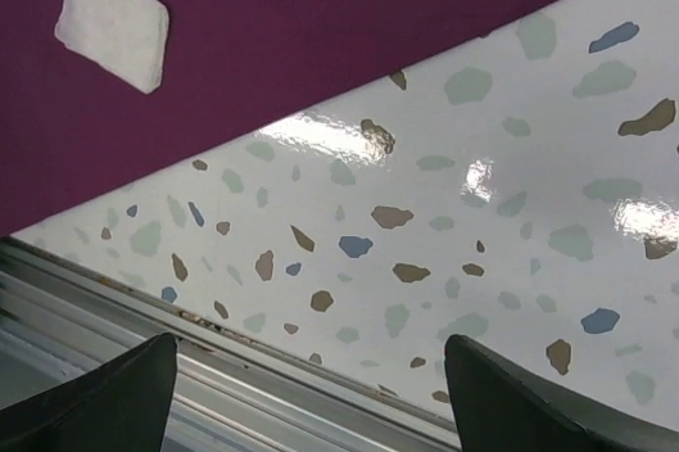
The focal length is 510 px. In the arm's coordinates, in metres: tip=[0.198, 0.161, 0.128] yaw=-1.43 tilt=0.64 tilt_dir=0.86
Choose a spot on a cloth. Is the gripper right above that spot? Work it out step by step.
Cloth: pixel (14, 130)
Spot straight below the gripper: (420, 233)
Offset right in the picture ≈ -0.281 m
Offset up in the picture ≈ 0.037 m
Picture right, in the arm's axes = (cos(yaw), sin(yaw)) = (cos(-1.43), sin(-1.43)) = (0.140, -0.990)
Picture up, in the arm's axes = (-sin(yaw), cos(yaw)) = (0.990, 0.140)
Move = offset right * picture right + offset up * picture up = -0.281 * (0.140, -0.990) + 0.037 * (0.990, 0.140) = (-0.003, 0.283) m
New position = tip + move = (0.198, 0.161) + (-0.003, 0.283) = (0.195, 0.444) m
Length of the move = sqrt((-0.003)^2 + 0.283^2) = 0.283 m
Lined up (within 0.02 m)? 0.283 >= 0.02, so no
